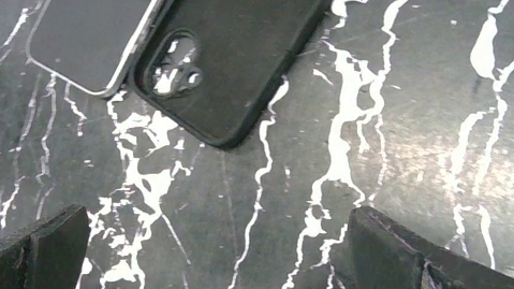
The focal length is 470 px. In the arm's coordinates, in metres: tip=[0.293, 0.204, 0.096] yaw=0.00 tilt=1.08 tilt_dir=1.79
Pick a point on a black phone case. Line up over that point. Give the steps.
Black phone case: pixel (247, 11)
Where the gripper would land: (286, 222)
Error right in the picture: about -0.016 m
Error up in the picture: about 0.108 m
Picture right, in the arm's axes = (cos(yaw), sin(yaw)) = (cos(0.00), sin(0.00)) = (1.000, 0.000)
Picture up, in the arm's axes = (-sin(yaw), cos(yaw)) = (0.000, 1.000)
Move = error right * picture right + error up * picture up = -0.016 * (1.000, 0.000) + 0.108 * (0.000, 1.000) = (-0.016, 0.108) m
New position = tip + move = (0.293, 0.204) + (-0.016, 0.108) = (0.277, 0.312) m
Distance to move = sqrt((-0.016)^2 + 0.108^2) = 0.109 m
Lined up to begin with (within 0.02 m)? 0.109 >= 0.02, so no
